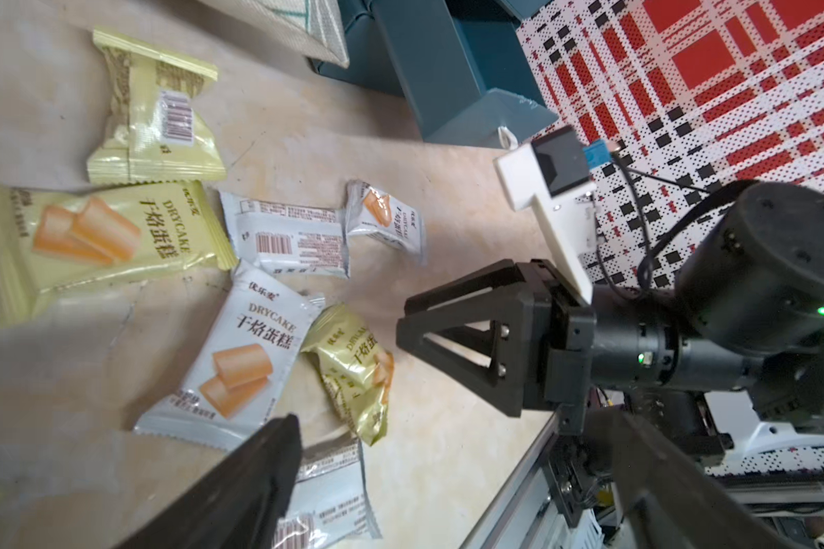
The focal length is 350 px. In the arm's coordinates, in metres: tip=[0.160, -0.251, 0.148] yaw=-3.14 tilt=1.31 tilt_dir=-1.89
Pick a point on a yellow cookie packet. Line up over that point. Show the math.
Yellow cookie packet: pixel (157, 146)
Spot straight below the gripper: (232, 482)
Error right in the image: about -0.097 m
Error up in the image: about 0.124 m
Image right, in the arm's axes = (cos(yaw), sin(yaw)) = (cos(-3.14), sin(-3.14)) = (-1.000, -0.002)
Image up, in the arm's axes = (-sin(yaw), cos(yaw)) = (0.002, -1.000)
Move = error right * image right + error up * image up = -0.097 * (-1.000, -0.002) + 0.124 * (0.002, -1.000) = (0.097, -0.124) m
Target = tip + move = (0.160, -0.251) + (0.097, -0.124) = (0.257, -0.375) m
Length of the move = sqrt(0.097^2 + (-0.124)^2) = 0.157 m
Lined up to begin with (within 0.02 m)? 0.157 >= 0.02, so no
